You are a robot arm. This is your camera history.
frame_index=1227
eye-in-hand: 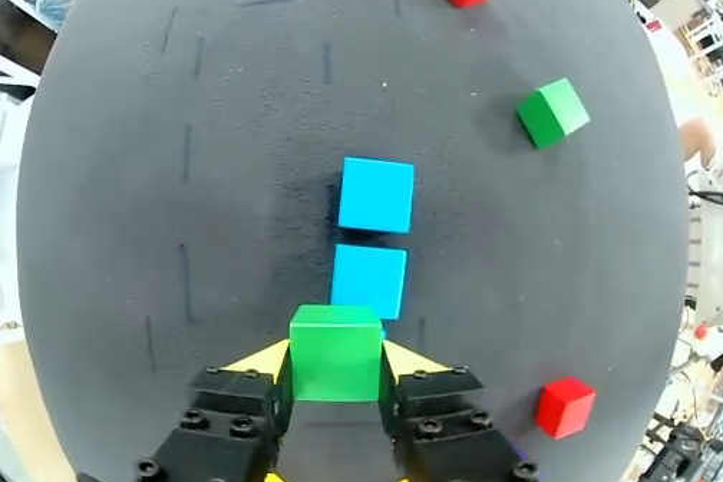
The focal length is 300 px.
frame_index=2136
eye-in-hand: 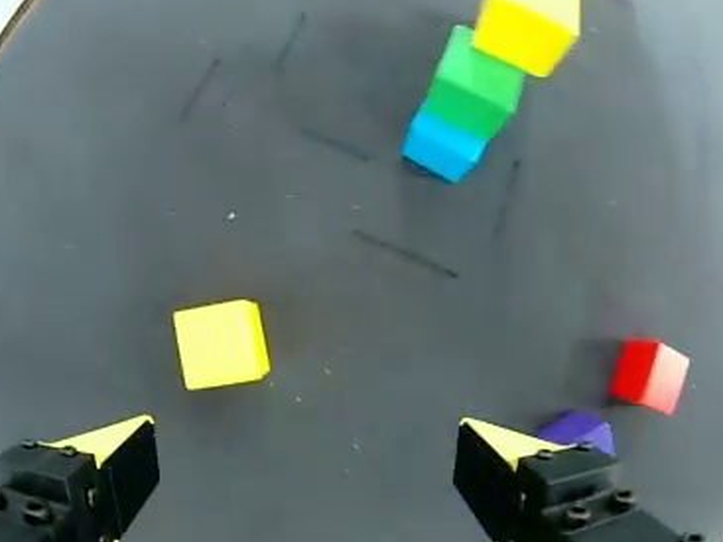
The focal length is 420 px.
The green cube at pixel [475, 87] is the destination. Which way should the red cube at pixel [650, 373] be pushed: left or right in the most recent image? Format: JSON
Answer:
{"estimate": "left"}
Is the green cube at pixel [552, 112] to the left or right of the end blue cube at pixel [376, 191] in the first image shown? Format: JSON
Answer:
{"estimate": "right"}
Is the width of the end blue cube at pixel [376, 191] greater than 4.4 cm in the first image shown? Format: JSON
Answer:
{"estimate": false}
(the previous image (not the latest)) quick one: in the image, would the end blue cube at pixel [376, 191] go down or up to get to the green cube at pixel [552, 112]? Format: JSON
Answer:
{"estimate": "up"}
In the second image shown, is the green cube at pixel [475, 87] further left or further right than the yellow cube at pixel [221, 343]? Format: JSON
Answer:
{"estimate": "right"}
